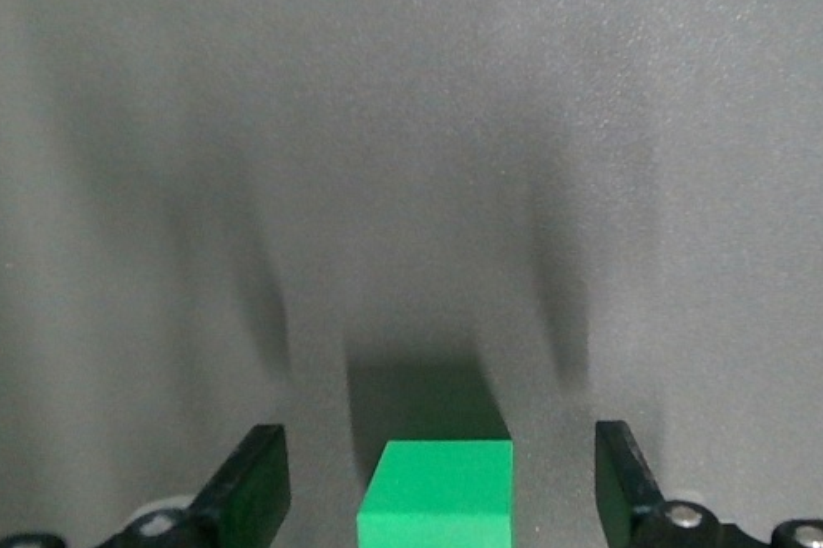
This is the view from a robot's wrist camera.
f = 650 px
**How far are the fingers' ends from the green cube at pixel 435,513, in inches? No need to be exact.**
1 in

